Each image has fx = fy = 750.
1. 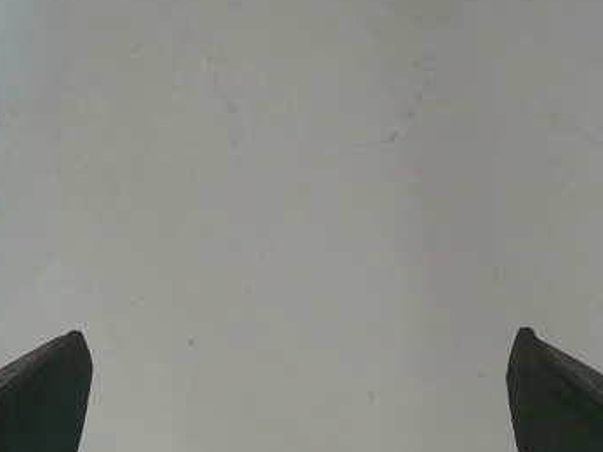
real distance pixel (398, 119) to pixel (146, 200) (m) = 0.213
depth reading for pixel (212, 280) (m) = 0.570
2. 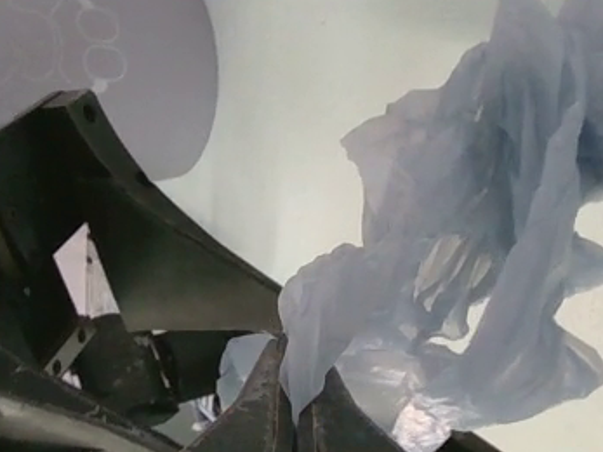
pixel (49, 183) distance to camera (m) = 0.275
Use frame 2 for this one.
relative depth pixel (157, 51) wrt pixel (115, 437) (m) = 0.388
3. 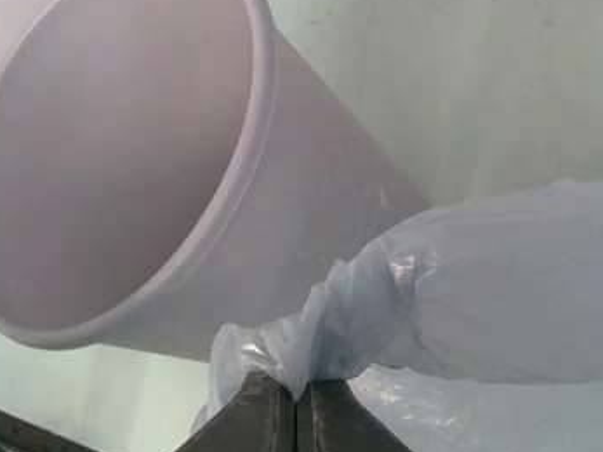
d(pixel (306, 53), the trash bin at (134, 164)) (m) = 0.250
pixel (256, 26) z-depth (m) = 0.372
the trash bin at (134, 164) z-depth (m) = 0.549
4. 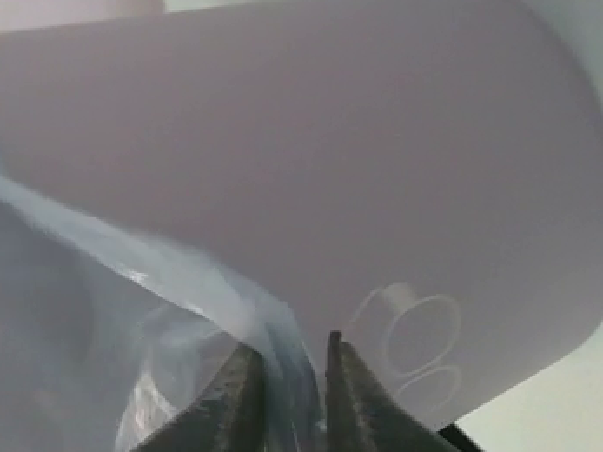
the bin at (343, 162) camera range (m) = 0.232
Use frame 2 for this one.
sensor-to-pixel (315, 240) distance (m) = 0.554
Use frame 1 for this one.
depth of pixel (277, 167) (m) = 0.578
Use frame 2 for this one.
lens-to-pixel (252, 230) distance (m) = 0.616
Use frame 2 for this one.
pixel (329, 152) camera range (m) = 0.531
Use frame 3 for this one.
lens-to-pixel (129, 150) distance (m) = 0.545
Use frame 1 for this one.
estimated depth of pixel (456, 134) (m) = 0.537
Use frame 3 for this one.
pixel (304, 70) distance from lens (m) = 0.407
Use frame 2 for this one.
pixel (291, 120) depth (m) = 0.561
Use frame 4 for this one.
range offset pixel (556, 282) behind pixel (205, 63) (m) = 0.048
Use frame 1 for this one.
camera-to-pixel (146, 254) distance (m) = 0.597
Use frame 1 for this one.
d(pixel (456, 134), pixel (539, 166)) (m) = 0.063
